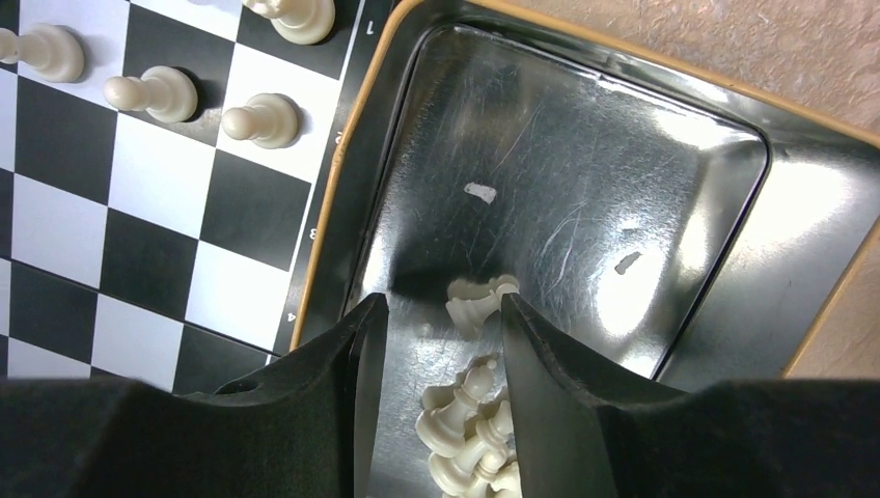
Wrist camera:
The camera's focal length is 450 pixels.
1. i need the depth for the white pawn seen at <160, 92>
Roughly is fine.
5 in
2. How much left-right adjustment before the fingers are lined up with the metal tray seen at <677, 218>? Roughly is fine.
3 in right
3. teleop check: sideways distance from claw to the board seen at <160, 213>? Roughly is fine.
4 in left
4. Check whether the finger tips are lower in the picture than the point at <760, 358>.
no
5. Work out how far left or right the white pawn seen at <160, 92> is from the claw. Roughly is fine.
3 in left
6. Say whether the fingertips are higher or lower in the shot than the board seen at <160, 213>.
lower
